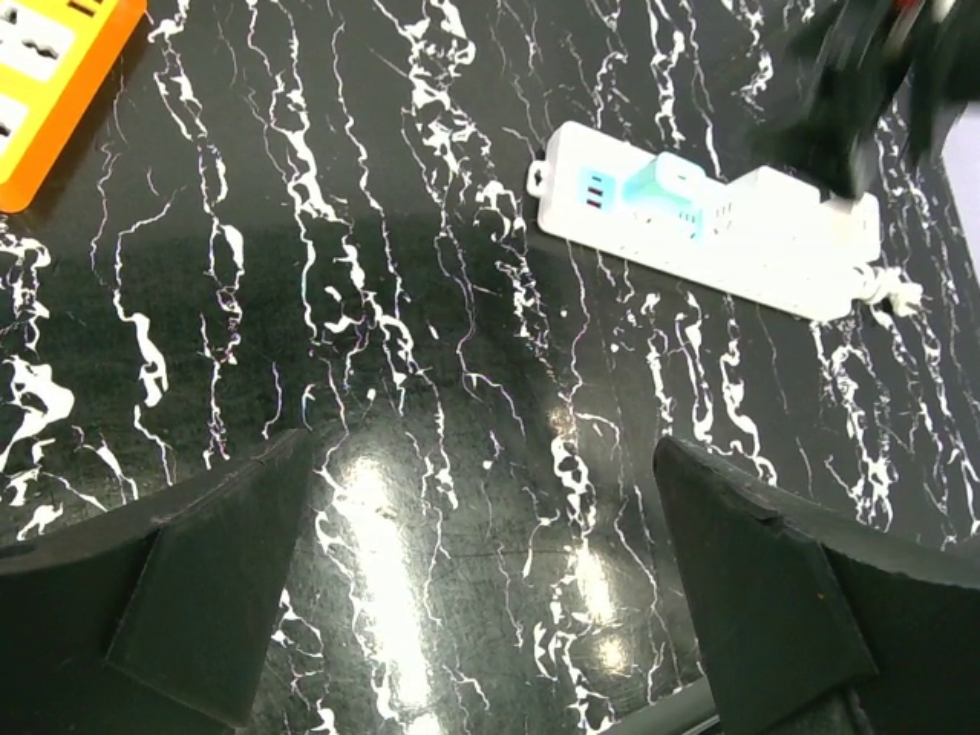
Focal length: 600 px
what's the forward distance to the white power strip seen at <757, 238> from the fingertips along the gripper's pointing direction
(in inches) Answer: ~10.2 inches.
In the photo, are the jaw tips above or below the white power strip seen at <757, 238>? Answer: Below.
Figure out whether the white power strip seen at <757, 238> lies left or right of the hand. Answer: Right.
